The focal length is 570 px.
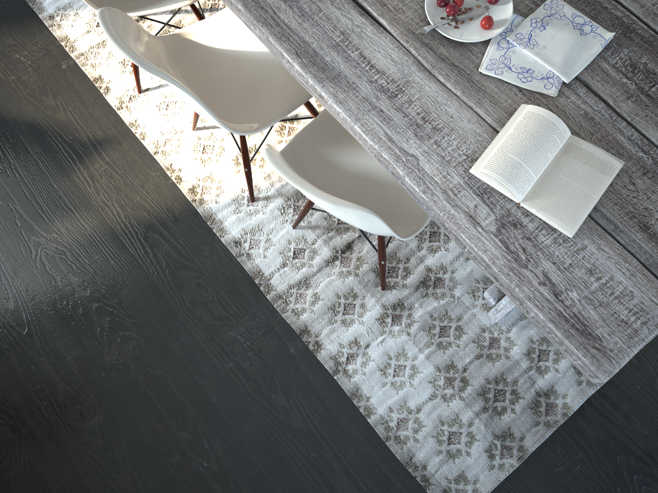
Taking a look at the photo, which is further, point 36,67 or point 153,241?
point 36,67

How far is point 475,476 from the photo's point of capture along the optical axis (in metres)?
1.75

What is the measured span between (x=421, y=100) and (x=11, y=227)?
5.33 feet

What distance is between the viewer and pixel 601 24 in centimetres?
133

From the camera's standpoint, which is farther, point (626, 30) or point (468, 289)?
point (468, 289)

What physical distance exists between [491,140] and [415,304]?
807mm

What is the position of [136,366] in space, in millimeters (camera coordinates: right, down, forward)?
(-647, 403, 1915)

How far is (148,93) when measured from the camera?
2.25 meters

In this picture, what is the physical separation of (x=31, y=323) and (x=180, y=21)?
132 cm

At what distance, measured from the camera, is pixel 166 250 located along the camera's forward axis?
204cm

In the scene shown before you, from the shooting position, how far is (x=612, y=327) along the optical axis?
111cm

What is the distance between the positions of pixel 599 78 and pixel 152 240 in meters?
1.51

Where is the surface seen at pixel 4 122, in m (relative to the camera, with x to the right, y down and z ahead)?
(-1.28, -0.49, 2.25)

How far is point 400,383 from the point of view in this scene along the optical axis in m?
1.85

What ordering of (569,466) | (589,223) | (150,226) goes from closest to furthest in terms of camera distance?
(589,223) < (569,466) < (150,226)

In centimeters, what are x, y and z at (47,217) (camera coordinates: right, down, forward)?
(-104, -11, 211)

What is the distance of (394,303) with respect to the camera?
193 centimetres

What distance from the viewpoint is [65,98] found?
227 centimetres

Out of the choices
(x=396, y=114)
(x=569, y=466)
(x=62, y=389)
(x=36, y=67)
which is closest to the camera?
(x=396, y=114)

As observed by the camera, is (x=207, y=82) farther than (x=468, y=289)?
No

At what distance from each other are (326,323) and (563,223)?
3.14 ft

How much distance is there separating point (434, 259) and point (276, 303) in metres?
0.57

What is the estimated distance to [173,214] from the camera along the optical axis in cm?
208
